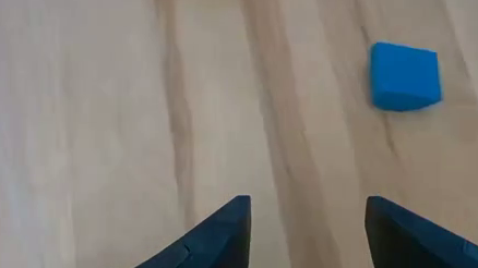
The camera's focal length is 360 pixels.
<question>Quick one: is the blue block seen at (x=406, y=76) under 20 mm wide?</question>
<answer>No.</answer>
